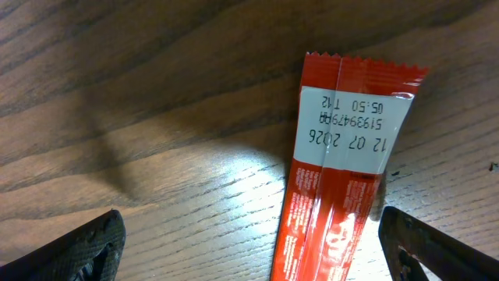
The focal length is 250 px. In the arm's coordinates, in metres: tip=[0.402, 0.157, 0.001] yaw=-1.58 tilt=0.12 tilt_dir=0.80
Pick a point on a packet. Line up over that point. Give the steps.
Packet: pixel (371, 97)
Going straight down, the gripper lands at: (249, 213)
Offset right in the image ≈ 0.038 m
Offset up in the image ≈ 0.051 m
Image right, in the arm's axes = (cos(yaw), sin(yaw)) = (cos(-1.58), sin(-1.58)) = (-0.009, -1.000)
Image up, in the arm's axes = (-sin(yaw), cos(yaw)) = (1.000, -0.009)
Move = offset right × image right + offset up × image up = 0.038 × (-0.009, -1.000) + 0.051 × (1.000, -0.009) = (0.051, -0.038) m
Target = tip + move = (0.402, 0.157) + (0.051, -0.038) = (0.453, 0.119) m
Distance to move = √(0.051² + (-0.038)²) = 0.064 m
Lined up before the move (within 0.02 m)? 0.064 ≥ 0.02, so no
